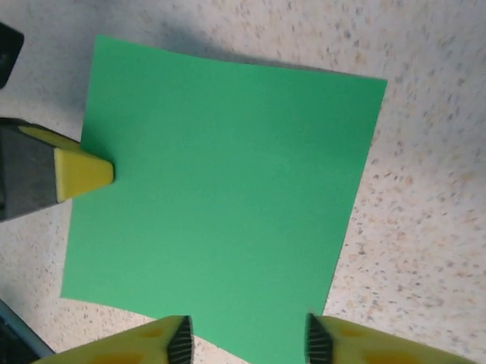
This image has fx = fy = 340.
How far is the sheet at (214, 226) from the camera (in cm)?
23.2
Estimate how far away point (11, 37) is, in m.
0.21
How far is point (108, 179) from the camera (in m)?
0.23
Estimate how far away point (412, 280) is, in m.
0.17
